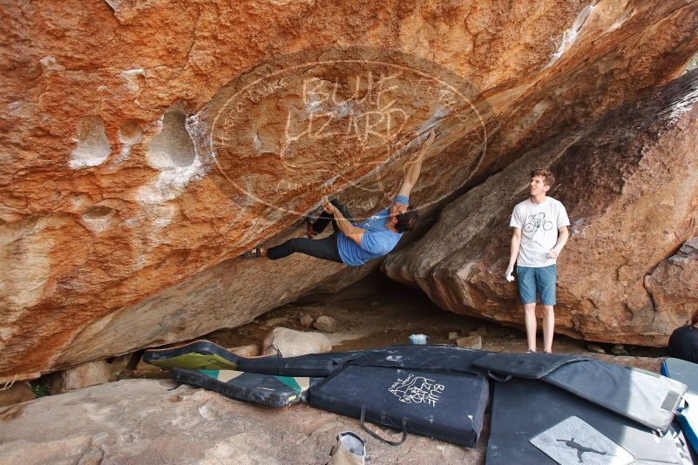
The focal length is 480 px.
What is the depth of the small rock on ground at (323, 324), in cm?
518.0
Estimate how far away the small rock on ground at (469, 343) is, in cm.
430.5
